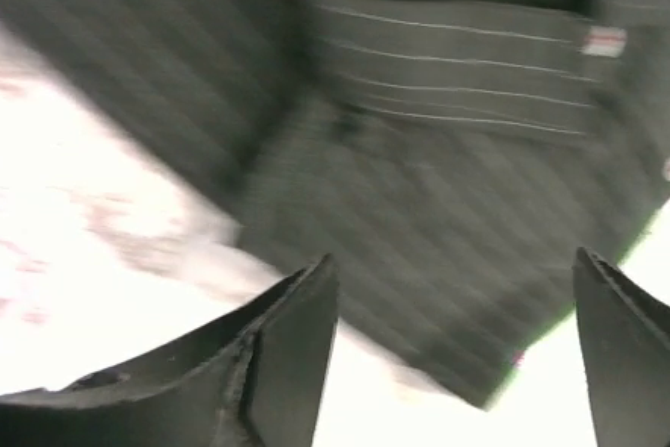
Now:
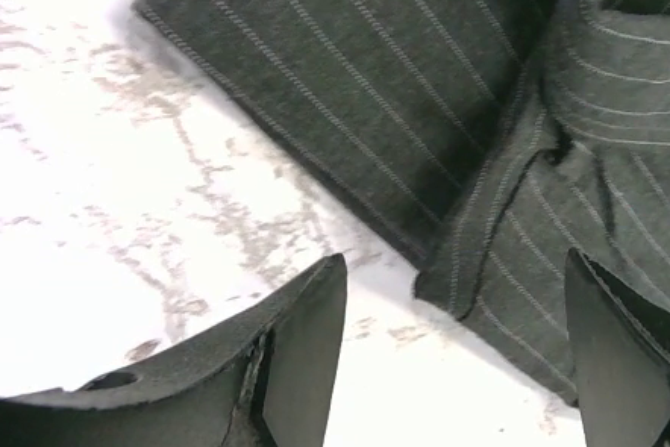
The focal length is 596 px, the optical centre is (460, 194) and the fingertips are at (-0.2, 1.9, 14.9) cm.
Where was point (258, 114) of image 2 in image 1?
[96, 95]
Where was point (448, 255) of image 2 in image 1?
[265, 212]
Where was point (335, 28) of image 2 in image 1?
[153, 21]
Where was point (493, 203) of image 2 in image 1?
[297, 167]
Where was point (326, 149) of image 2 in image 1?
[154, 121]
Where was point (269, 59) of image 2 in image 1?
[100, 48]
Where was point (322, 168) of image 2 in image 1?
[149, 138]
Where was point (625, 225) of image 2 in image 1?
[435, 192]
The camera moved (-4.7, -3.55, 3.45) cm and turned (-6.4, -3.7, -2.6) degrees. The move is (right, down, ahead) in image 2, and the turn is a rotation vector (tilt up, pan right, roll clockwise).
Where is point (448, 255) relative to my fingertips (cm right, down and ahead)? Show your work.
Match in image 1: (265, 212)
Lens distortion: small
Corrected for the turn = (265, 212) rotated by (6.4, 3.7, 2.6) degrees = (307, 138)
Parallax in x = 307 − 448 = -141 px
Pixels from centre = 307 − 460 = -153 px
Depth = (focal length × move right − pixels from centre × move ahead) ÷ parallax = (596 × (-4.7) − (-153) × 3.45) ÷ (-141) = (-2801.2 − (-527.85)) ÷ (-141) = -2273.35 ÷ (-141) = 16.1 cm
Right of the camera = (x − centre x) × depth ÷ focal length = (448 − 460) × 16.1 ÷ 596 = -0.3 cm
Down from the camera = (y − centre y) × depth ÷ focal length = (255 − 194) × 16.1 ÷ 596 = 1.6 cm
Offset = (right, down, depth) − fingertips = (-0.3, 1.6, 16.1) − (-0.2, 1.9, 14.9) = (-0.1, -0.3, 1.2) cm
Would the fingertips close on that exact spot? maybe
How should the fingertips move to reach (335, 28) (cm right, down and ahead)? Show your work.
Match in image 1: (153, 21)
Lens distortion: small
Corrected for the turn = (153, 21) rotated by (6.4, 3.7, 2.6) degrees = (199, -61)
Parallax in x = 199 − 335 = -136 px
Pixels from centre = 199 − 460 = -261 px
Depth = (focal length × move right − pixels from centre × move ahead) ÷ parallax = (596 × (-4.7) − (-261) × 3.45) ÷ (-136) = (-2801.2 − (-900.45)) ÷ (-136) = -1900.75 ÷ (-136) = 14.0 cm
Right of the camera = (x − centre x) × depth ÷ focal length = (335 − 460) × 14.0 ÷ 596 = -2.9 cm
Down from the camera = (y − centre y) × depth ÷ focal length = (28 − 194) × 14.0 ÷ 596 = -3.9 cm
Offset = (right, down, depth) − fingertips = (-2.9, -3.9, 14.0) − (-0.2, 1.9, 14.9) = (-2.7, -5.8, -0.9) cm
Would the fingertips close on that exact spot? no
